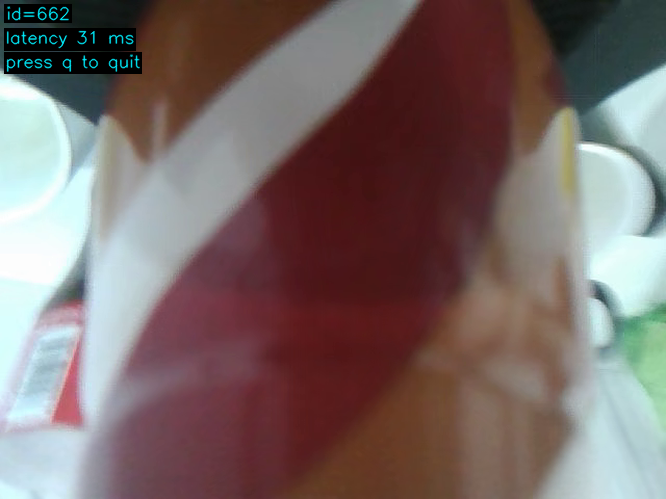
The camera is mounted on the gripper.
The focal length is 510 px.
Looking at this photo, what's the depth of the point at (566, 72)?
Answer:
2.8 inches.
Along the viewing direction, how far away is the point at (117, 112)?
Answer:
3.2 inches.
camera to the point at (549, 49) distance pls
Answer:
2.6 inches.
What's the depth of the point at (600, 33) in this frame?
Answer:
2.4 inches.
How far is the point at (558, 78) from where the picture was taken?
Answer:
2.9 inches.
